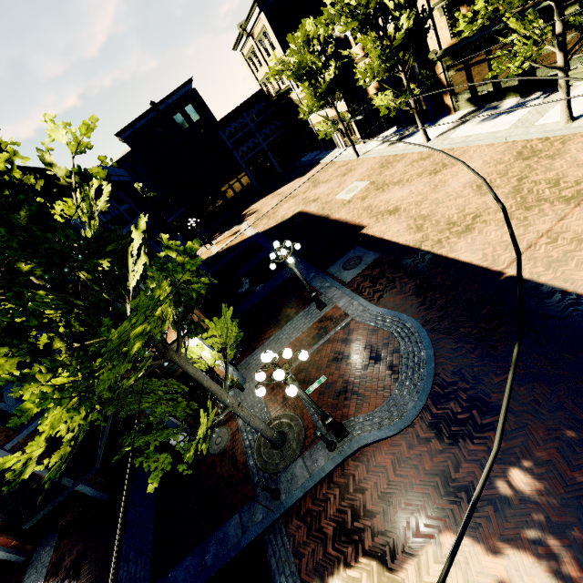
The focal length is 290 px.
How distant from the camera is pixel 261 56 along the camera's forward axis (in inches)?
1312

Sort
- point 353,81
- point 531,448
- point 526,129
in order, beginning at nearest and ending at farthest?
point 531,448 < point 526,129 < point 353,81

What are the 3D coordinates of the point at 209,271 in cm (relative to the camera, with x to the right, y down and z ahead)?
(-727, -175, 2600)

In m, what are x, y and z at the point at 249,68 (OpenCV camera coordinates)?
(-5.47, -28.75, 37.62)

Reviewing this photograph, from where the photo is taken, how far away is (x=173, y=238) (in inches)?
953

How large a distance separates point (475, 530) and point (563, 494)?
1652 millimetres

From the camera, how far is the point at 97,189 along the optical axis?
23.4 ft

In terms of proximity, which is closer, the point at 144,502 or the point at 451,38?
the point at 144,502

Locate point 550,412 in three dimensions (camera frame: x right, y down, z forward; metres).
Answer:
(5.37, 2.50, 6.04)

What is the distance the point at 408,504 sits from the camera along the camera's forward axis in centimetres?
622

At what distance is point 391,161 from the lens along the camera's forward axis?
834 inches

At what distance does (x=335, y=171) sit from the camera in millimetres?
27219

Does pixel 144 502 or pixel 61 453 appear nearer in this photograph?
pixel 61 453

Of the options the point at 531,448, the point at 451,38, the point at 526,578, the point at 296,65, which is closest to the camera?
the point at 526,578

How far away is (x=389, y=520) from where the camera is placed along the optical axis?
6203mm

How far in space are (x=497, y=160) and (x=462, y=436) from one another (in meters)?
13.2

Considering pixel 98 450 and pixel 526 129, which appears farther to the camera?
pixel 526 129

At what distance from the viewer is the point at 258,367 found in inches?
482

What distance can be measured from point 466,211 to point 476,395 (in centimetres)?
835

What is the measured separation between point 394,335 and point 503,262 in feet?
13.6

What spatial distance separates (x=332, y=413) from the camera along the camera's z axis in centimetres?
873

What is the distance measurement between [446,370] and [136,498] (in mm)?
11639

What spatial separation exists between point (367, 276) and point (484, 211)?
16.9 ft
